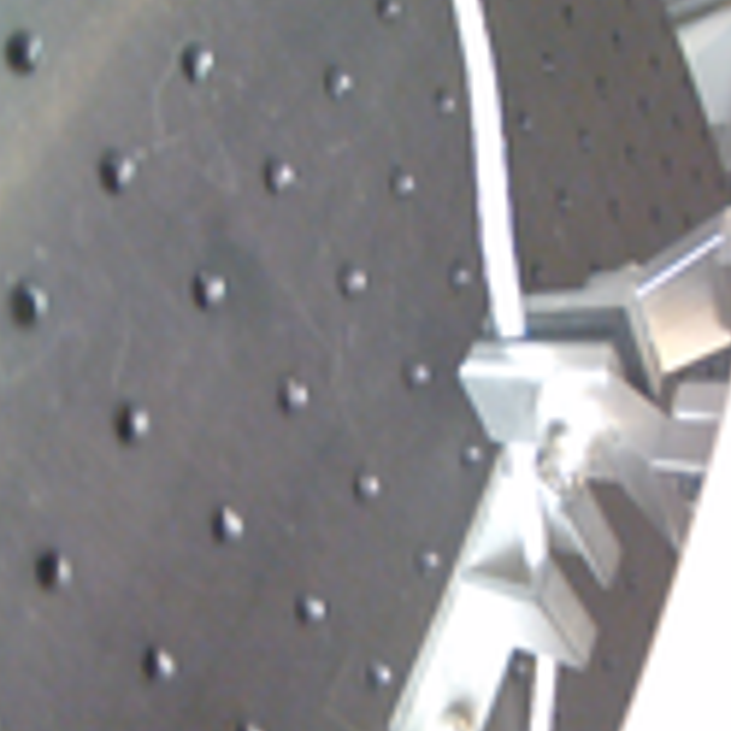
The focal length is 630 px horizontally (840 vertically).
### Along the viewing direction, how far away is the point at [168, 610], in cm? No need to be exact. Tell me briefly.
Maybe 11 centimetres.

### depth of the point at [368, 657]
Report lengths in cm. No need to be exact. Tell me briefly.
Close to 14 centimetres.

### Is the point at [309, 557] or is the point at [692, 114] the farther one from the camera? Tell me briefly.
I'd go with the point at [692, 114].

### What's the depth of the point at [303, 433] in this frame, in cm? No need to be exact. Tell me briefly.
Depth: 13 centimetres.

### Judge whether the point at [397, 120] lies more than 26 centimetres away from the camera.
No

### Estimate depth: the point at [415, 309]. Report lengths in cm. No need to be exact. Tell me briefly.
The point at [415, 309] sits about 15 centimetres away.

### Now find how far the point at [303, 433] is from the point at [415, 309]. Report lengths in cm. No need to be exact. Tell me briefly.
I'd say 4 centimetres.

